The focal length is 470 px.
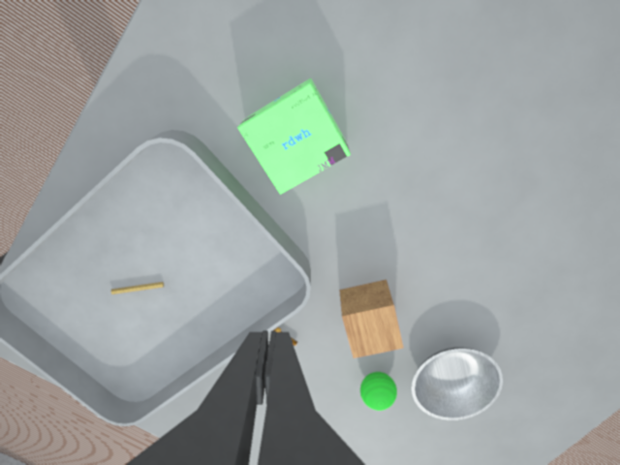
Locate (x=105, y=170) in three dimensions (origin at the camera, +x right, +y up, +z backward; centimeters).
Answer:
(-18.8, 5.7, -42.8)

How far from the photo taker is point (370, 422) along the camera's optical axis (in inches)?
21.43

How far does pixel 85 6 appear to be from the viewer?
1.060 meters

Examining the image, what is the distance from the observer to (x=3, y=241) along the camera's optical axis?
1294 millimetres

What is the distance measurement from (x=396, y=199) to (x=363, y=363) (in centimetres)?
19.2

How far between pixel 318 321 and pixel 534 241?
9.01 inches

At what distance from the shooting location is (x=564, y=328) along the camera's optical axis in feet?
1.610

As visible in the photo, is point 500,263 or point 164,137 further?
point 500,263

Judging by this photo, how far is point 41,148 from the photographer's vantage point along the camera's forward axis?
1190 mm

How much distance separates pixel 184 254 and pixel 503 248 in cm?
31.2

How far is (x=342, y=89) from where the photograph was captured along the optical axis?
398 mm

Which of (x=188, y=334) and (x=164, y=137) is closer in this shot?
(x=164, y=137)

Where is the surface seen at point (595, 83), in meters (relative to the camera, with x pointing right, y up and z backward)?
(0.242, 0.126, -0.394)

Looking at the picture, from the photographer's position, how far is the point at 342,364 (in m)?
0.512

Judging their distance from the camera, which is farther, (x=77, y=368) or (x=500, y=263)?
(x=77, y=368)

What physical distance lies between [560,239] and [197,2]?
0.392 metres

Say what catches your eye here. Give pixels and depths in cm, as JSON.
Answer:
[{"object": "cube", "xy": [370, 319], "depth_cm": 43.0}, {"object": "box", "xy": [294, 137], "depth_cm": 37.1}, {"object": "tray", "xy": [148, 245], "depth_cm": 45.4}, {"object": "ball", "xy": [378, 390], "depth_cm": 48.2}, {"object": "bowl", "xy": [456, 384], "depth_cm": 51.6}]

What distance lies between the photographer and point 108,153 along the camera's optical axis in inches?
16.61
